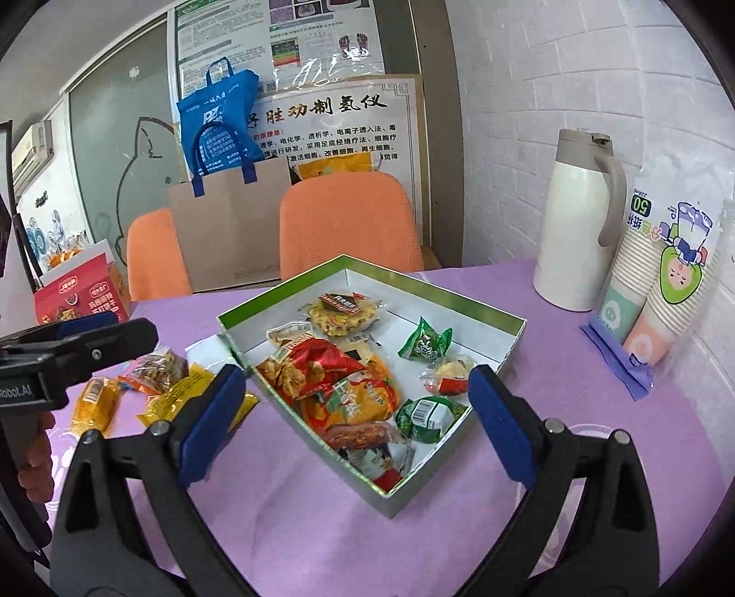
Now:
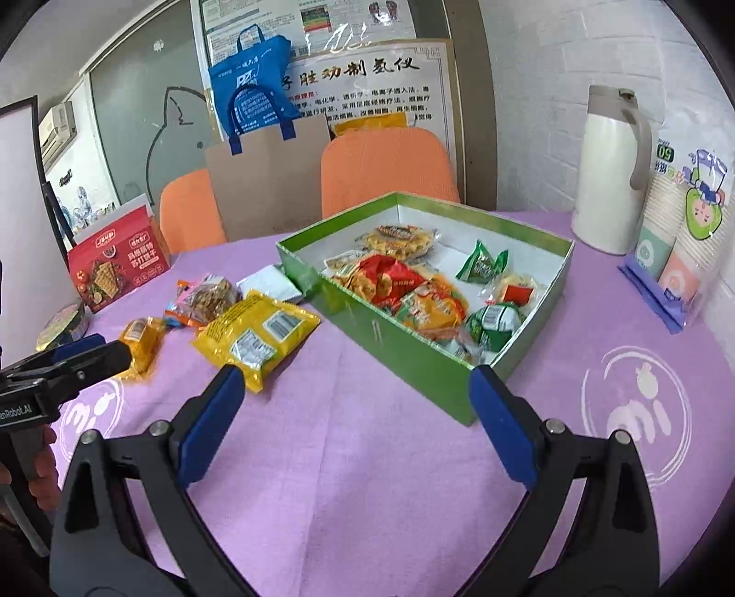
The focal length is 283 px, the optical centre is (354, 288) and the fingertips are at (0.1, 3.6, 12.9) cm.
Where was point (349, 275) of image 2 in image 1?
[280, 362]
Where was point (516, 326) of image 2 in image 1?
[445, 427]
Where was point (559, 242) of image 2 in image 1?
[510, 319]
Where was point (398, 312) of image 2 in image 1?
[329, 400]
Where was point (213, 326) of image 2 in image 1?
[159, 401]
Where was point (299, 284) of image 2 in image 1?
[239, 359]
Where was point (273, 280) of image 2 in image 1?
[215, 352]
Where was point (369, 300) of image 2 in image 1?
[298, 391]
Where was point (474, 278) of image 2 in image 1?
[416, 357]
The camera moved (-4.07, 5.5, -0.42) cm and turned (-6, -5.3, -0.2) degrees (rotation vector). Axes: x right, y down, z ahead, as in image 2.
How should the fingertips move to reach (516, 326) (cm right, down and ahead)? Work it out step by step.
Match in image 1: (445, 427)
Lens distortion: too large to triangulate
Estimated depth ≈ 19.8 cm
Right of the camera ≈ 12.9 cm
Down from the camera ≈ 3.0 cm
Offset = (right, down, depth) − fingertips = (12.9, 3.0, 19.8) − (0.1, 3.6, 12.9) = (12.8, -0.6, 6.9) cm
Is that point where the fingertips would close? no
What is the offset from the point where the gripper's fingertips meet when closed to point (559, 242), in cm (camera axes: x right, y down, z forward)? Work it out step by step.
Match in image 1: (510, 319)
Lens distortion: too large to triangulate
Estimated depth ≈ 23.8 cm
Right of the camera ≈ 21.6 cm
Down from the camera ≈ -4.9 cm
Offset = (right, down, depth) − fingertips = (21.6, -4.9, 23.8) − (0.1, 3.6, 12.9) = (21.5, -8.5, 10.9) cm
Is that point where the fingertips would close? no
